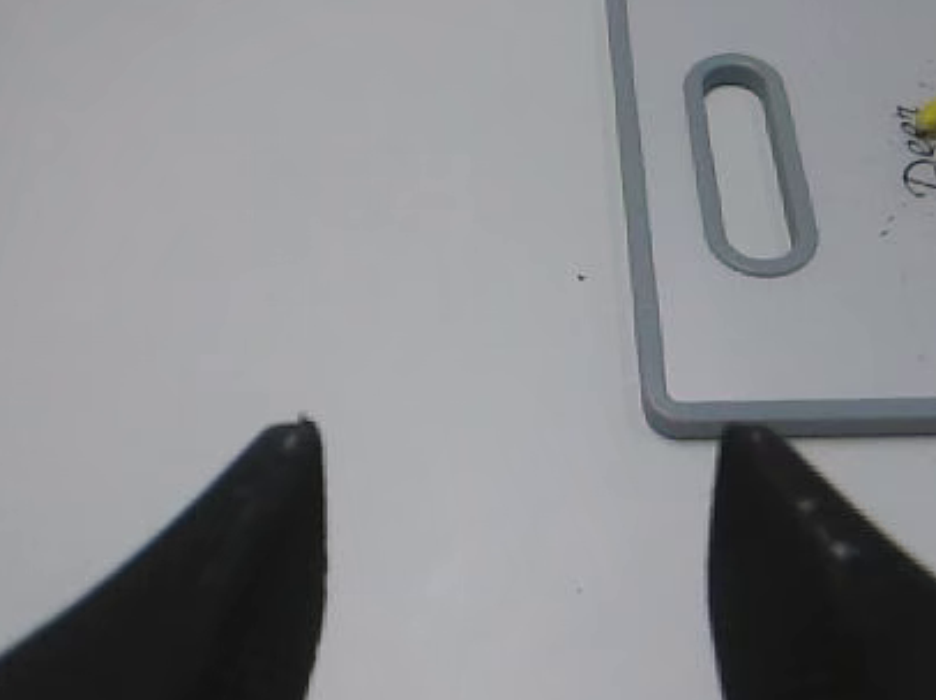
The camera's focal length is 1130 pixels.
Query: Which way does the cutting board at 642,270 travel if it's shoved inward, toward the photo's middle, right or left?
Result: left
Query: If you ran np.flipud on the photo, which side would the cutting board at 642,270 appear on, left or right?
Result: right
